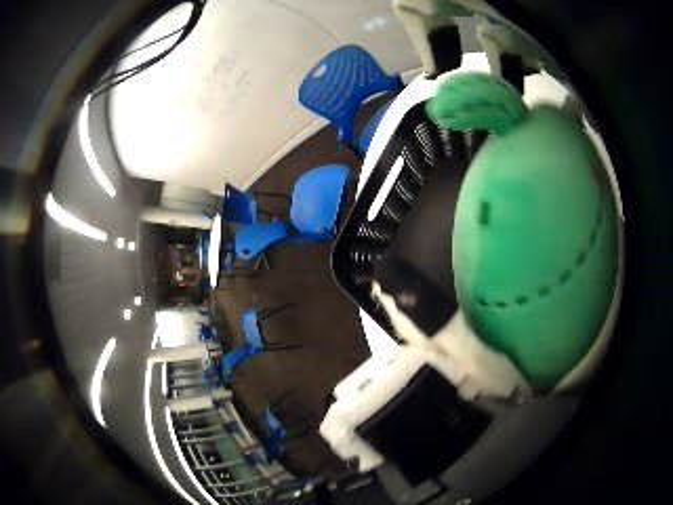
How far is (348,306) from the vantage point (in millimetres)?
1362

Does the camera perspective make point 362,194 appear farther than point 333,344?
No

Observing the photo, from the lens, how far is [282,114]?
1.634 meters

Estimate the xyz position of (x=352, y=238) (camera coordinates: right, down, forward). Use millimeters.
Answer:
(29, -16, 245)

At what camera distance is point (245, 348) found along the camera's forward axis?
57.76 inches

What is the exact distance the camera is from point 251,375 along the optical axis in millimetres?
2578

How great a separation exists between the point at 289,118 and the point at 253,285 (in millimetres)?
2739

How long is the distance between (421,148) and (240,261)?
145.87 inches

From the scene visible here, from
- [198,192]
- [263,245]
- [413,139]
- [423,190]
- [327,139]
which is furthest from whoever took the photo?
[198,192]

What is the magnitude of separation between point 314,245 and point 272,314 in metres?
0.897

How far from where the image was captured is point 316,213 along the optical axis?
1.008 meters

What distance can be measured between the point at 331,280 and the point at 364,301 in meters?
1.333

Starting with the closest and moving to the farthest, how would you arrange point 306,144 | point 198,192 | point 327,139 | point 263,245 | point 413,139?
point 413,139, point 263,245, point 327,139, point 306,144, point 198,192

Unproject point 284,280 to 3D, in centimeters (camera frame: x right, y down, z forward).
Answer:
(-64.1, 41.6, 200.4)

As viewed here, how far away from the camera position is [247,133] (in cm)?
184.4

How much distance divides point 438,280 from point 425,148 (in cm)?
23.4

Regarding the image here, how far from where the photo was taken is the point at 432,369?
148 mm

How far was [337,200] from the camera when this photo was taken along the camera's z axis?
0.912 metres

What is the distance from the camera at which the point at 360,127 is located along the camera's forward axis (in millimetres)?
1495

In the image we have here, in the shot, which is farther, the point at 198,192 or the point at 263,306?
the point at 198,192

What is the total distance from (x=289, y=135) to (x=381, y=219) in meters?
2.582

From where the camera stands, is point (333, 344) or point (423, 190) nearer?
point (423, 190)

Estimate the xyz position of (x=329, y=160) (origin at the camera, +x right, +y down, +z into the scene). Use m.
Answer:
(-0.054, -1.047, 1.720)
